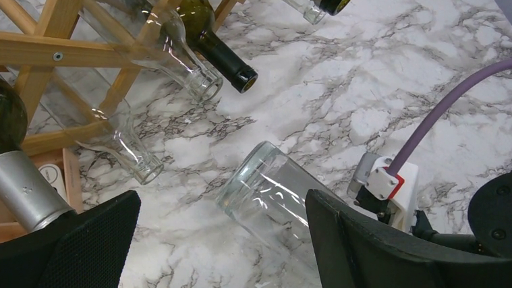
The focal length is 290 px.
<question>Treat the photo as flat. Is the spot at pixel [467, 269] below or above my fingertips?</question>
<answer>The spot at pixel [467, 269] appears below the fingertips in the photo.</answer>
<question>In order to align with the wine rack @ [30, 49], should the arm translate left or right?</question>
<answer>It's left for the wine rack @ [30, 49].</answer>
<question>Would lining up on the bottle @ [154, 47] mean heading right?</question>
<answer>No</answer>
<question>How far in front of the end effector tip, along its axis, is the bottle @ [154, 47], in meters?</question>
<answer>About 0.143 meters along the axis.</answer>
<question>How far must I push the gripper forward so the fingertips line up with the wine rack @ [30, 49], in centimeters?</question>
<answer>The wine rack @ [30, 49] is 10.3 centimeters ahead.</answer>
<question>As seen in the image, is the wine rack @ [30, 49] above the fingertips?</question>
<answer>Yes.</answer>
